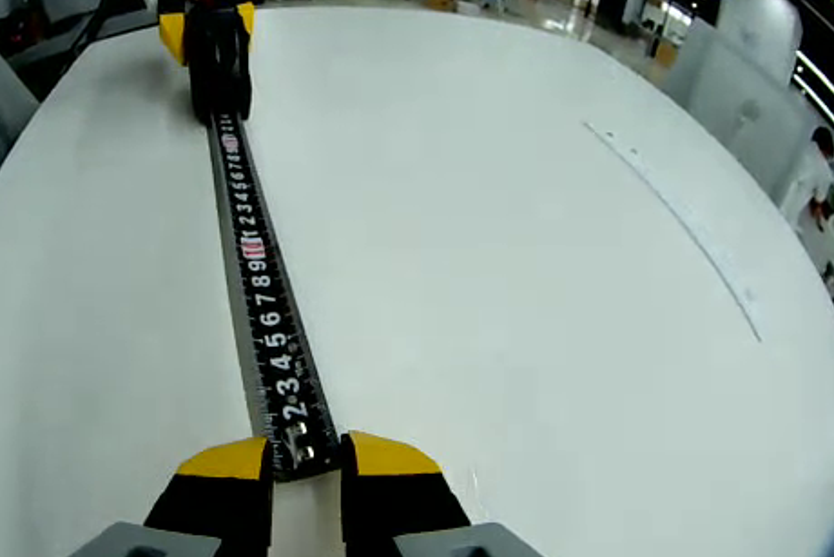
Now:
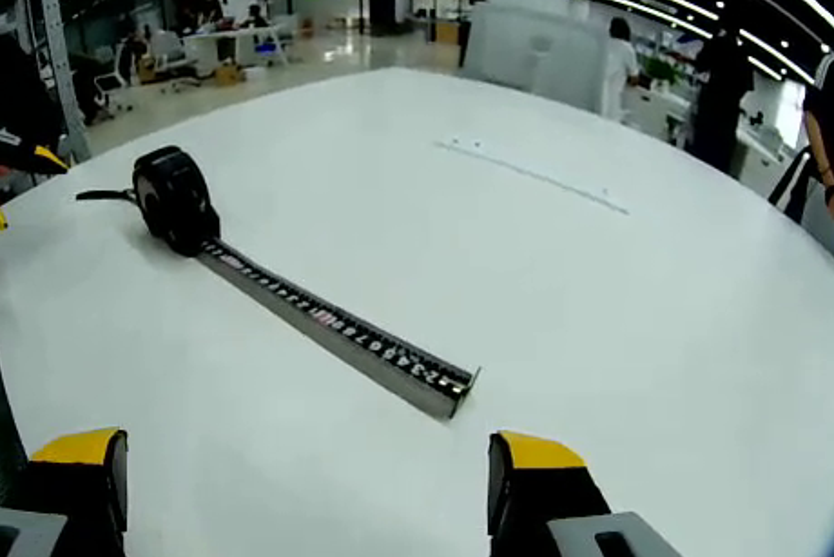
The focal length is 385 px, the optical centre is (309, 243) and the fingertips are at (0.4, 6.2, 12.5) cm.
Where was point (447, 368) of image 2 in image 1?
[320, 411]
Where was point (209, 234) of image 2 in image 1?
[235, 108]
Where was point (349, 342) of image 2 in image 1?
[245, 295]
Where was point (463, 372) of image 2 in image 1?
[333, 435]
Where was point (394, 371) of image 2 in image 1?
[259, 368]
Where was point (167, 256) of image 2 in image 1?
[187, 119]
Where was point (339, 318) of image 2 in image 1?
[268, 258]
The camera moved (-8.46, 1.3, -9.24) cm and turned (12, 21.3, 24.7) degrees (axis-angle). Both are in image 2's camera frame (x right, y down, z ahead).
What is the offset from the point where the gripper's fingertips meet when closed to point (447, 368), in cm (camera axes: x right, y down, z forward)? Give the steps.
In image 1: (320, 411)
Lens distortion: small
With the camera's turn undone = (320, 411) rotated by (-12, -21.3, -24.7) degrees = (270, 531)
Shift in x = 270 − 447 = -177 px
Pixels from centre = 270 − 309 = -39 px
Depth = (focal length × move right − pixels from centre × move ahead) ÷ shift = (385 × (-8.46) − (-39) × (-9.24)) ÷ (-177) = (-3257.1 − 360.36) ÷ (-177) = -3617.46 ÷ (-177) = 20.4 cm
Right of the camera ≈ 8.0 cm
Down from the camera ≈ 7.2 cm
Offset = (right, down, depth) − fingertips = (8.0, 7.2, 20.4) − (0.4, 6.2, 12.5) = (7.6, 1.0, 7.9) cm
Between the fingers? no
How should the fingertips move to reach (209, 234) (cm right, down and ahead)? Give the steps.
In image 1: (235, 108)
Lens distortion: small
With the camera's turn undone = (235, 108) rotated by (-12, -21.3, -24.7) degrees = (36, 258)
Shift in x = 36 − 209 = -173 px
Pixels from centre = 36 − 309 = -273 px
Depth = (focal length × move right − pixels from centre × move ahead) ÷ shift = (385 × (-8.46) − (-273) × (-9.24)) ÷ (-173) = (-3257.1 − 2522.52) ÷ (-173) = -5779.62 ÷ (-173) = 33.4 cm
Right of the camera = (x − centre x) × depth ÷ focal length = (209 − 309) × 33.4 ÷ 385 = -8.7 cm
Down from the camera = (y − centre y) × depth ÷ focal length = (234 − 243) × 33.4 ÷ 385 = -0.8 cm
Offset = (right, down, depth) − fingertips = (-8.7, -0.8, 33.4) − (0.4, 6.2, 12.5) = (-9.1, -7.0, 20.9) cm
Between the fingers? no
